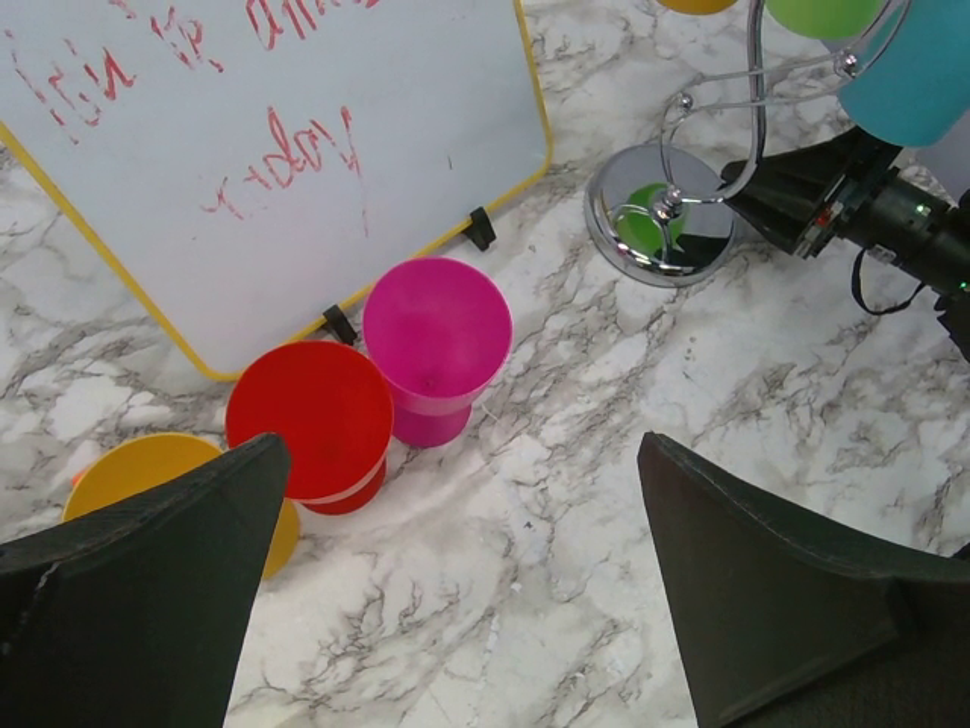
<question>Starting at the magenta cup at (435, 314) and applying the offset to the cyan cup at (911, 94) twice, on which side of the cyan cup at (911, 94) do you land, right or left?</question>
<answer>right</answer>
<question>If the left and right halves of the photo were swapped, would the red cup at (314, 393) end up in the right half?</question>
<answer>yes</answer>
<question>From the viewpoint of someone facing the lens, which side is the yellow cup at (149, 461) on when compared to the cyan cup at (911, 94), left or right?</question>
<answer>right</answer>
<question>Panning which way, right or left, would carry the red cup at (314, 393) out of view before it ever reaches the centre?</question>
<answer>right</answer>
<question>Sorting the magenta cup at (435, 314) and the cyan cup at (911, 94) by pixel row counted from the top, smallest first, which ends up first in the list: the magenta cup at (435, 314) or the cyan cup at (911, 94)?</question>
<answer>the cyan cup</answer>
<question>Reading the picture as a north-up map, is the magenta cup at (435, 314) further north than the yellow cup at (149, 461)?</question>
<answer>yes</answer>
